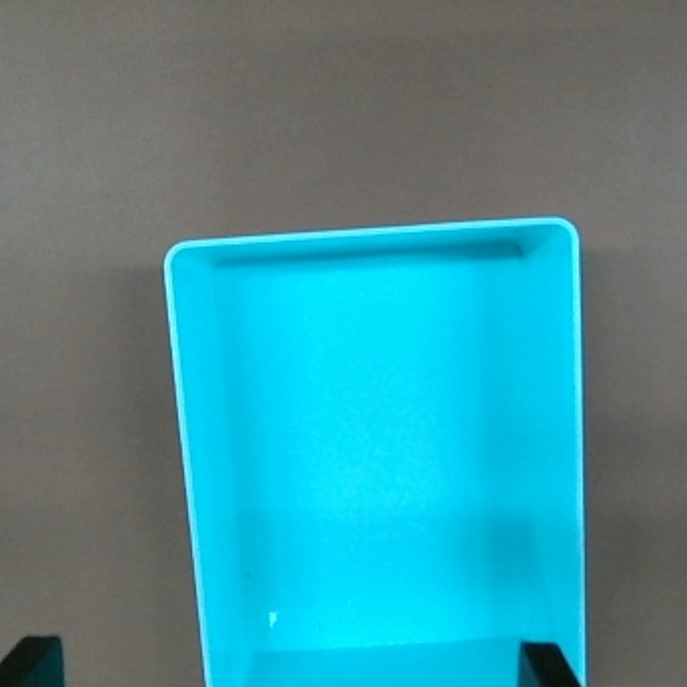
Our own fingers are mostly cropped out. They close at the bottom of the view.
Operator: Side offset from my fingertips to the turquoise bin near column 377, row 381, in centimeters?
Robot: right 3.5 cm
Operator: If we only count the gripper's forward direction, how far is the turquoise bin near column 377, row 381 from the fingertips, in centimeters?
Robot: about 39.8 cm
